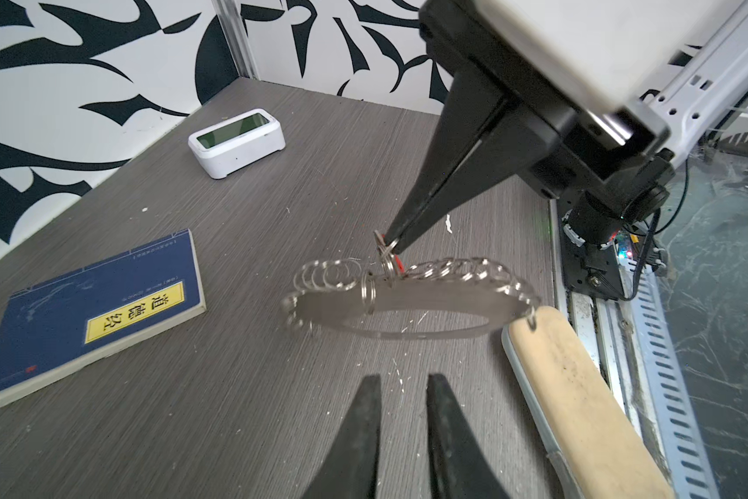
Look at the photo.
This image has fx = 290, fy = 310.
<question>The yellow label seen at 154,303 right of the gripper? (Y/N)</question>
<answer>N</answer>
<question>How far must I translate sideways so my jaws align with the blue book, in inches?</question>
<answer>left: 14.0 in</answer>
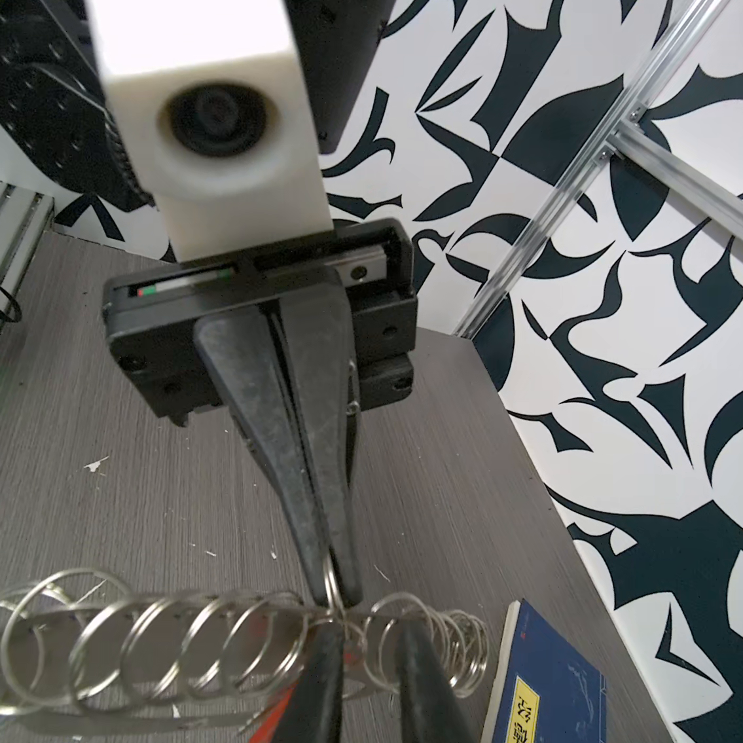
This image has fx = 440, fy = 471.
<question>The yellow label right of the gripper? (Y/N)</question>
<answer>Y</answer>
